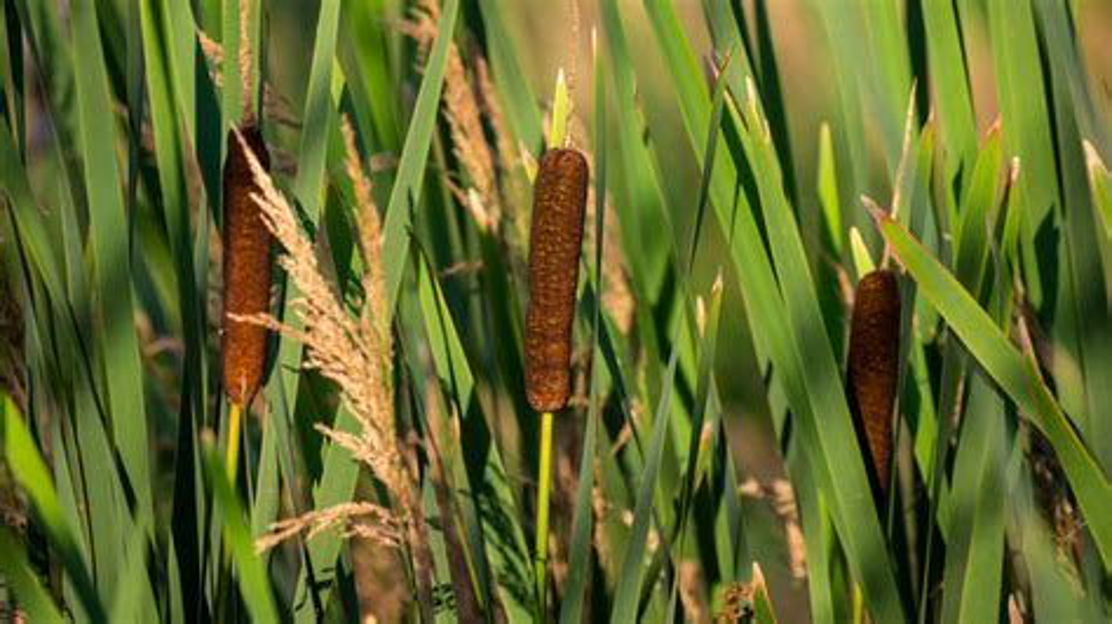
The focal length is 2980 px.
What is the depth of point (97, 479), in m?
1.659
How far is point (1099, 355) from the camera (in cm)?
168.7
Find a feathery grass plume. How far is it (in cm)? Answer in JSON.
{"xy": [383, 341], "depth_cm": 157.2}
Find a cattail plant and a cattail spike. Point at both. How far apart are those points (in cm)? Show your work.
Cattail plant: at (554, 308), depth ≈ 166.1 cm
Cattail spike: at (242, 268), depth ≈ 165.1 cm
Offset across the image ≈ 17.4 cm
Depth offset = 166.1 − 165.1 = 1.0 cm
Distance = √(offset across the image² + depth offset²) = √(17.4² + 1.0²) = 17.4 cm
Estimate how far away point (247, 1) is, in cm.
168.8
